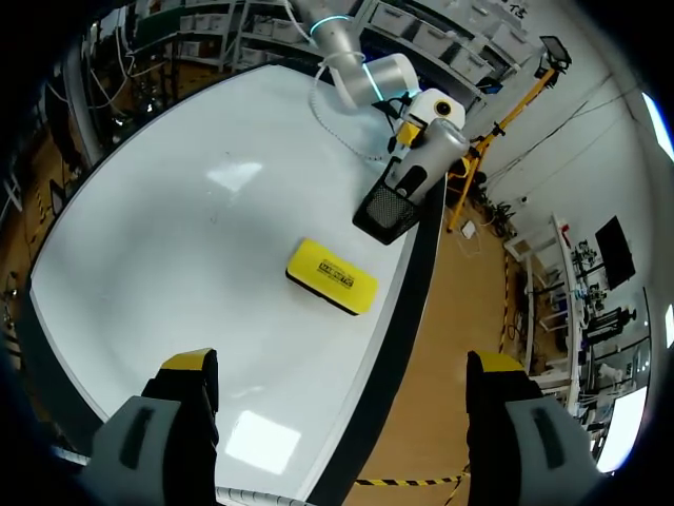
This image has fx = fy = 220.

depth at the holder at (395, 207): 27.6 cm
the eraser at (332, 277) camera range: 26.4 cm
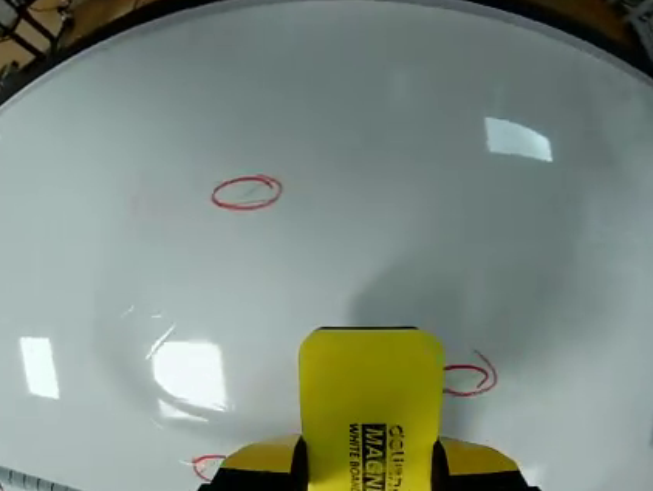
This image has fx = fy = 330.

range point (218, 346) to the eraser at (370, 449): 9.9 cm
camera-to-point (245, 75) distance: 17.6 cm
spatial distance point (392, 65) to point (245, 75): 8.6 cm
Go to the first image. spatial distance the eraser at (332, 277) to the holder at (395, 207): 12.0 cm
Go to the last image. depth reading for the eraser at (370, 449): 9.4 cm
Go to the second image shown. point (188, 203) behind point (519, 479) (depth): 10.7 cm
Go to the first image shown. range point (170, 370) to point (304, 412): 19.5 cm
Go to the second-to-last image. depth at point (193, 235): 24.0 cm
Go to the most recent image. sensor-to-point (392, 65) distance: 17.2 cm
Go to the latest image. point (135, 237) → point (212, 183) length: 5.7 cm
